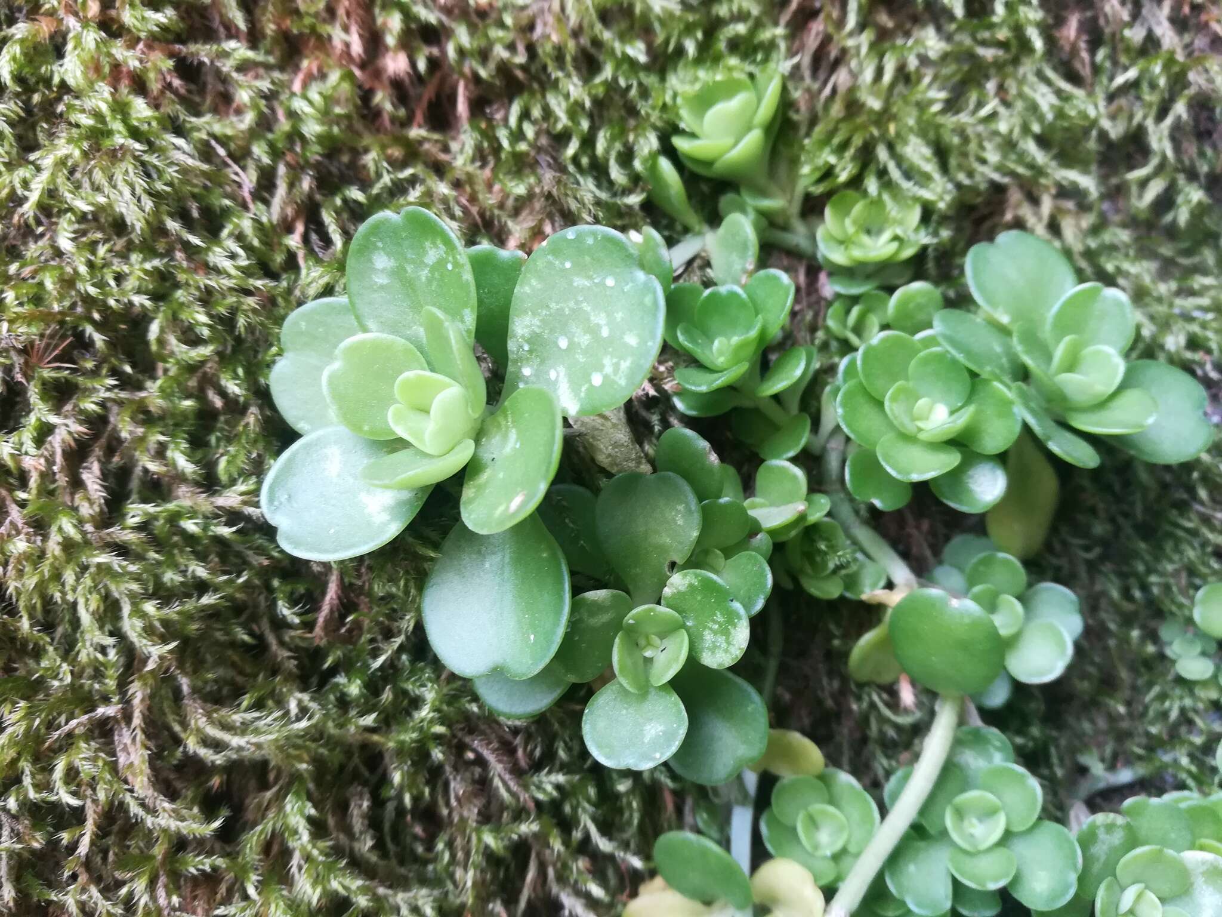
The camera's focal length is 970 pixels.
Query: Estimate, in the real 3D scene, the distance from the succulent stem near (855,522) to the green succulent rosette near (433,379). (in inches)
Result: About 3 inches.
Query: Is the leaf rosette near (922,423) more than 3 inches wide, edge to edge? Answer yes or no.
Result: no
Query: Ranking the leaf rosette near (922,423) and the rounded fleshy leaf near (584,319) by distance from the camera, which comes out farther?
Result: The leaf rosette is the farther one.
Query: Can you estimate how wide the rounded fleshy leaf near (584,319) actually is, in inches?
Result: Something like 1 inch.
Query: Which is nearest the camera out of the succulent stem near (855,522) and the green succulent rosette near (433,379)?
Result: The nearer one is the green succulent rosette.
